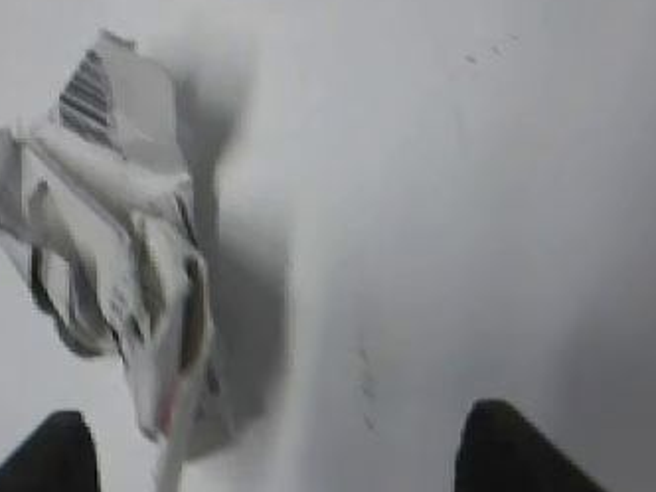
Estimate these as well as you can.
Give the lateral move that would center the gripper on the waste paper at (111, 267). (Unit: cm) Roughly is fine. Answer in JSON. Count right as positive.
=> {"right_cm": -3}
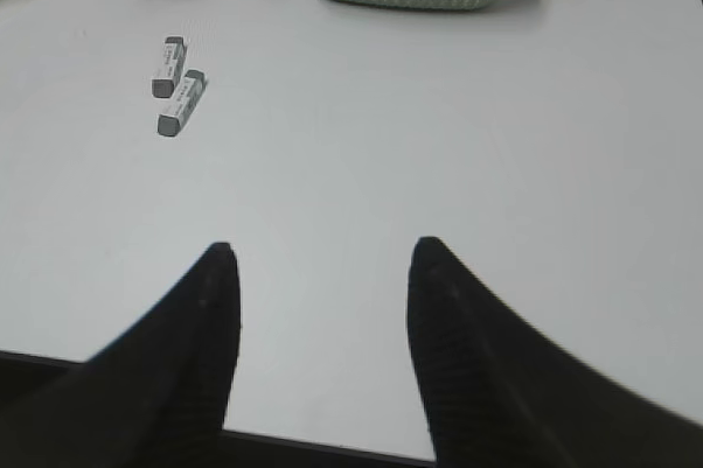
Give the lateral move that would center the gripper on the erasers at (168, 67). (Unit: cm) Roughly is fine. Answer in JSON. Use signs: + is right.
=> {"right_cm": -12}
